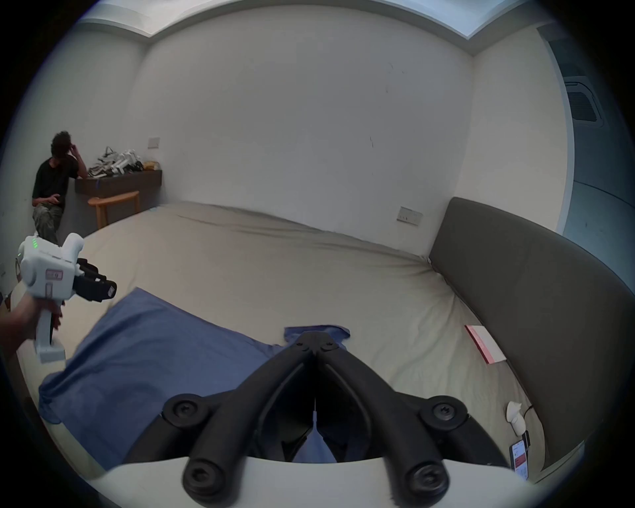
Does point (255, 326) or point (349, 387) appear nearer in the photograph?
point (349, 387)

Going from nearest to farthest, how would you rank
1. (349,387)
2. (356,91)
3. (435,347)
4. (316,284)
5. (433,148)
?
1. (349,387)
2. (435,347)
3. (316,284)
4. (356,91)
5. (433,148)

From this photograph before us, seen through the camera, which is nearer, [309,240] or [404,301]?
[404,301]

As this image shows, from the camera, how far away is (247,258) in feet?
2.340

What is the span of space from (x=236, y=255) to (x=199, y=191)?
91.6 cm

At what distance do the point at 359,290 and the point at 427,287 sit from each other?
0.421 m

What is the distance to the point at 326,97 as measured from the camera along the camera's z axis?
91.7 cm

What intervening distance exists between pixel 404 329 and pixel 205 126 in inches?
66.68

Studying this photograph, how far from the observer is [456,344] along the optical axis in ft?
1.583

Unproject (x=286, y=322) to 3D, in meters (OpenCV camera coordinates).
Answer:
(-0.081, 0.178, 0.465)

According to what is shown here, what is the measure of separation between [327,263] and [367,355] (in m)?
0.470

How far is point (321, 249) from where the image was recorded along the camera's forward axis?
0.957m

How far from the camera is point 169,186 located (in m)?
1.205

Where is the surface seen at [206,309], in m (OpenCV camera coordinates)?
(-0.291, 0.145, 0.425)

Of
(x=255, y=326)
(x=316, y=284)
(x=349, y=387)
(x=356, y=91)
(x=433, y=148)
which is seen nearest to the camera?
(x=349, y=387)

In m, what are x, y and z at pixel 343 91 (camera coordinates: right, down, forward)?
(0.165, -1.032, 0.891)

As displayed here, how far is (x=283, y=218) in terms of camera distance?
1256 millimetres

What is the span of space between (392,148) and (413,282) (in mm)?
832

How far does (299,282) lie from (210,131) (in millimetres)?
1280

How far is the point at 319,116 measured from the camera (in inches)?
38.32

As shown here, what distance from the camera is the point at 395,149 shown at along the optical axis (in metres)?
1.016

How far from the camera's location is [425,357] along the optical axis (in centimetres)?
42.7

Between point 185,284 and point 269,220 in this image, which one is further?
point 269,220
